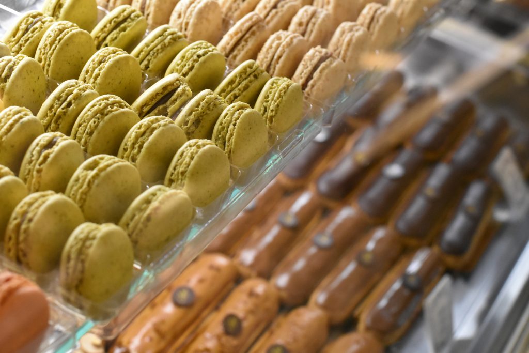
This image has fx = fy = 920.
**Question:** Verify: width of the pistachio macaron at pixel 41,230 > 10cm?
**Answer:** Nope

